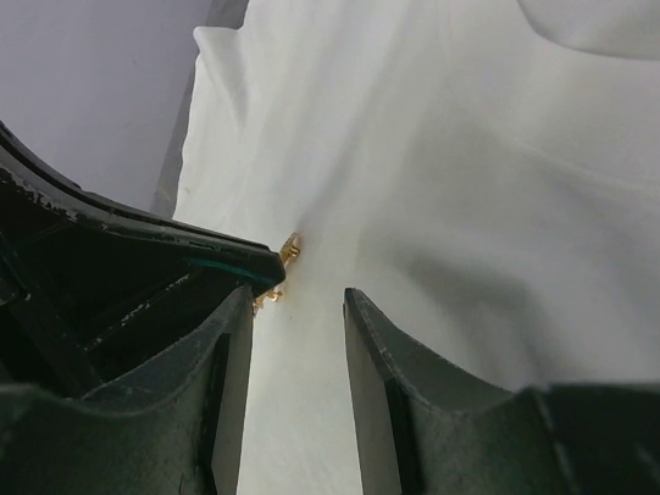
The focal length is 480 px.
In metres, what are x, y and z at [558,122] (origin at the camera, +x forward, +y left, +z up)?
(0.121, -0.057, 0.031)

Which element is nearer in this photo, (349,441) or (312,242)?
(349,441)

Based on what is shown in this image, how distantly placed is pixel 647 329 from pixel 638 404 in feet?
0.250

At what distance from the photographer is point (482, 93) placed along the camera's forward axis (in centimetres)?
14.4

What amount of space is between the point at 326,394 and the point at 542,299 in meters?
0.098

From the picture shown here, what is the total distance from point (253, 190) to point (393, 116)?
0.393 ft

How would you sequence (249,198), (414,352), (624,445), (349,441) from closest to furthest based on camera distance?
1. (624,445)
2. (414,352)
3. (349,441)
4. (249,198)

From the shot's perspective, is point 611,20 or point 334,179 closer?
point 611,20

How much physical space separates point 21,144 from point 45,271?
4.9 cm

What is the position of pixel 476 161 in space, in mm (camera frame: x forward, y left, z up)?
(142, -43, 25)

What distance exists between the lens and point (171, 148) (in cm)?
48.5

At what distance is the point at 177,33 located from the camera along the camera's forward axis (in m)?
0.497

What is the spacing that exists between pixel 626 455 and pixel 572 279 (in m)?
0.088

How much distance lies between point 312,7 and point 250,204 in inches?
4.38

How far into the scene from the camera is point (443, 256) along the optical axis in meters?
0.148

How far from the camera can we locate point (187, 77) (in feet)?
1.705

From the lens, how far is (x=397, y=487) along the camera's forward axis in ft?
0.231

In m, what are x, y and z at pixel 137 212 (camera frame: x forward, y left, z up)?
(0.175, 0.073, 0.013)

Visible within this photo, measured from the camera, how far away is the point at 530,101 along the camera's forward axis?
0.129m

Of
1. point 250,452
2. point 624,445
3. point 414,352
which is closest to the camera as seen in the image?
point 624,445

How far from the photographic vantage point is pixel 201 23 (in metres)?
0.474

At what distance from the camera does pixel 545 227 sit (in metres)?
0.121
